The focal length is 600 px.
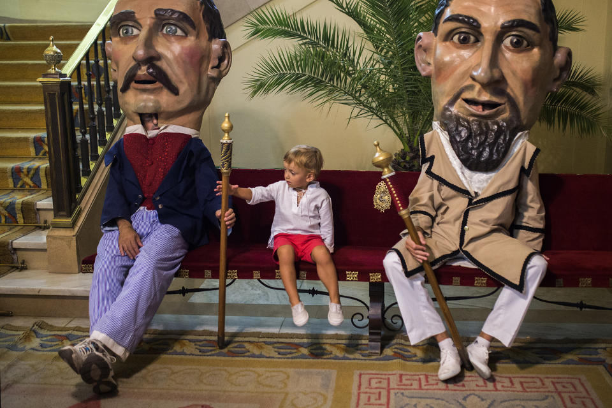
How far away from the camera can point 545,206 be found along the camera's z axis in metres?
3.87

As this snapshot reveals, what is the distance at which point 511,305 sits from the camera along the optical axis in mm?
3021

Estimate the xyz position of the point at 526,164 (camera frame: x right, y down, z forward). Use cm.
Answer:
(122, -22, 331)

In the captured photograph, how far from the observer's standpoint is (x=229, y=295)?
4.87 metres

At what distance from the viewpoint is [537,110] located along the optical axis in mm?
3471

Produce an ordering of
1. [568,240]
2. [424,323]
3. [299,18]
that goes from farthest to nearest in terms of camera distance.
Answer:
1. [299,18]
2. [568,240]
3. [424,323]

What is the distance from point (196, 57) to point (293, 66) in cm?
161

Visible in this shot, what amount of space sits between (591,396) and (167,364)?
2172 millimetres

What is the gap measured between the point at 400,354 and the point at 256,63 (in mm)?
3785

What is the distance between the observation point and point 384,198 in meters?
3.91

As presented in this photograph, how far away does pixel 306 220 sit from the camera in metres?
3.53

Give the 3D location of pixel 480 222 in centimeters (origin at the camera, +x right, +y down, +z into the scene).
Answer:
(94, 10, 323)

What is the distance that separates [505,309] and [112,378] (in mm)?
1985

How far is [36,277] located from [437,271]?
270 centimetres

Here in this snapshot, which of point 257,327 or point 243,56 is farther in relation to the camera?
point 243,56

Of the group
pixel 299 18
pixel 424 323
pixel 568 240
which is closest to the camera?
pixel 424 323

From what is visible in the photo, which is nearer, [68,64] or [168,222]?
[168,222]

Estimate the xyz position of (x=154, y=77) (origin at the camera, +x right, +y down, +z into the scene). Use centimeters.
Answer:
(-92, -77, 364)

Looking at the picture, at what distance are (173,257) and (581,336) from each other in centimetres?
251

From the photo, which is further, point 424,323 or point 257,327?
point 257,327

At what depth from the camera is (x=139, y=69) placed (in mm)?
3641

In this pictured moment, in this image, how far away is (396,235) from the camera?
3982mm

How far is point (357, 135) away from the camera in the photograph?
650 centimetres
